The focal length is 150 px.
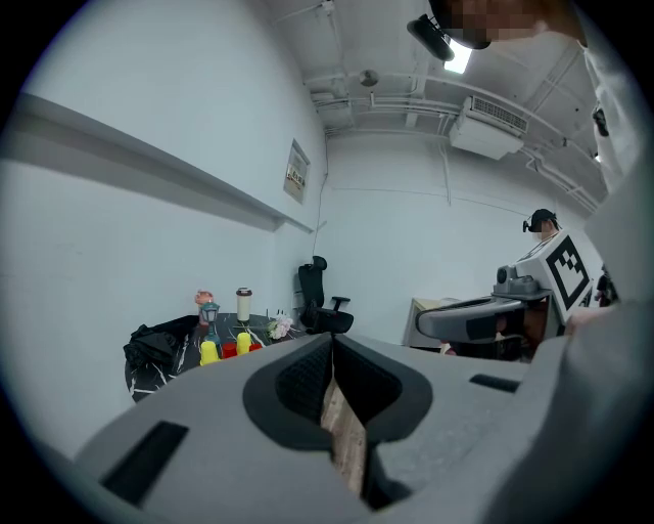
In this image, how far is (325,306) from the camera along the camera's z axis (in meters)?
2.039

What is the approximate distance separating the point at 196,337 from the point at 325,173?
2314 millimetres

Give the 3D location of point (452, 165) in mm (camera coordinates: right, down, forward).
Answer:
(1750, -1332, 1658)

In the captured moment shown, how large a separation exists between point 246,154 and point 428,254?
6.865 feet

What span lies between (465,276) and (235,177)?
254.9cm

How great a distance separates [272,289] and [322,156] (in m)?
1.902

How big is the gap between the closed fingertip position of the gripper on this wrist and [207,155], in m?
0.913

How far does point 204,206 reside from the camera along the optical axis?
72.8 centimetres

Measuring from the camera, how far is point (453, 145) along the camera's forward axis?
1.503 meters

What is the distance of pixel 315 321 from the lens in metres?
1.466

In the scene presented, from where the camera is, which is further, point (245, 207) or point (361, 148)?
point (361, 148)

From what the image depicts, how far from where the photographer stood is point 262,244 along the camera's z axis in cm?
129.5

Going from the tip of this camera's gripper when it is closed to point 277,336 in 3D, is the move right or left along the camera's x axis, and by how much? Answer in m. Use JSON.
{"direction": "left", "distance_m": 0.254}

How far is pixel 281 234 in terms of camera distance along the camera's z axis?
1.429 meters

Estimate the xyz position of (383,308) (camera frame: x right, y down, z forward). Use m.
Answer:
(0.693, 0.645, 1.867)

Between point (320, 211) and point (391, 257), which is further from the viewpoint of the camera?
point (320, 211)

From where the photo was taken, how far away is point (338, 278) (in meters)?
2.005

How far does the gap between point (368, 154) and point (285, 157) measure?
4.509ft

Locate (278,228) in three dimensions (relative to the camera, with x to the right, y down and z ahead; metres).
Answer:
(-0.496, -0.287, 1.434)

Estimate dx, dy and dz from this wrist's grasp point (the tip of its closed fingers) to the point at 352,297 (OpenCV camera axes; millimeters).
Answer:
(283, 455, 1853)

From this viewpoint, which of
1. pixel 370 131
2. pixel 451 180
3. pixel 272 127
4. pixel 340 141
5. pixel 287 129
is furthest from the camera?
pixel 340 141

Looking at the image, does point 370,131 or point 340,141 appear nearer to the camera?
point 370,131

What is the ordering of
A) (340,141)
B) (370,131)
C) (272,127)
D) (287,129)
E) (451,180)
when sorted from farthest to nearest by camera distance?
1. (340,141)
2. (370,131)
3. (451,180)
4. (287,129)
5. (272,127)

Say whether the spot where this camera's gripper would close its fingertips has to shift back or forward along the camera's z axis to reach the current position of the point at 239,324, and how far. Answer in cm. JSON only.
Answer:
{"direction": "forward", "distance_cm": 62.8}

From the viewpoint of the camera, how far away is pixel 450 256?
1.676 m

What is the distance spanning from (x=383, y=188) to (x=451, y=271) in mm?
1396

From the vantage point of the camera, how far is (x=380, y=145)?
1910mm
